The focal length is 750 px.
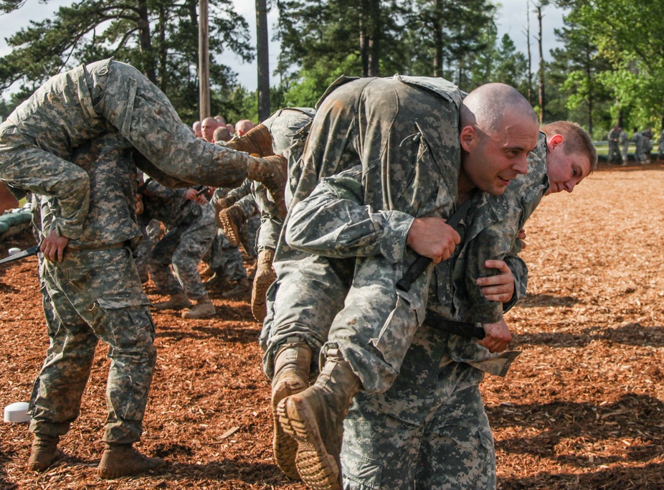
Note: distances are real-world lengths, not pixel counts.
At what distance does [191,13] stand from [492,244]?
27.9m

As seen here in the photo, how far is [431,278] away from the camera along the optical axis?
2.85m

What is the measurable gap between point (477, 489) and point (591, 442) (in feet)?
7.24

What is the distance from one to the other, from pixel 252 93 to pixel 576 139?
6084cm

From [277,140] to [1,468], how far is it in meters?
2.85

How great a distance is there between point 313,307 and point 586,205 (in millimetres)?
15169

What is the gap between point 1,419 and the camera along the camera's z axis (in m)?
5.30

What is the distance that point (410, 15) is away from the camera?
109ft

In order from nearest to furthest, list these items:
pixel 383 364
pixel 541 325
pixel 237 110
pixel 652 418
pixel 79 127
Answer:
pixel 383 364, pixel 79 127, pixel 652 418, pixel 541 325, pixel 237 110

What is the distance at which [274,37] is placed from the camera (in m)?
29.7

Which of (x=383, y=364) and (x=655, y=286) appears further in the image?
(x=655, y=286)

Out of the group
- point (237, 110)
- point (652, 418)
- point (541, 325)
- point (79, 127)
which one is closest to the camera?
point (79, 127)

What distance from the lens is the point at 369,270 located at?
8.53ft

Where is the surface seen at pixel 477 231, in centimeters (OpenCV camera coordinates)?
(54, -5, 279)

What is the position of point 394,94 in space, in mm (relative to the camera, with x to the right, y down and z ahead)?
(221, -538, 2666)

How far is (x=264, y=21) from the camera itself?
880 inches

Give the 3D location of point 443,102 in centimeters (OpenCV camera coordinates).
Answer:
(41, -52, 271)

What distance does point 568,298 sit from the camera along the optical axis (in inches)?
333

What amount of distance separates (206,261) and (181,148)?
7208mm

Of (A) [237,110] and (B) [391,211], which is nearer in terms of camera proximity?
(B) [391,211]

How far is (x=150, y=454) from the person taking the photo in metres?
4.77

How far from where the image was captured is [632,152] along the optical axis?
42.5 metres
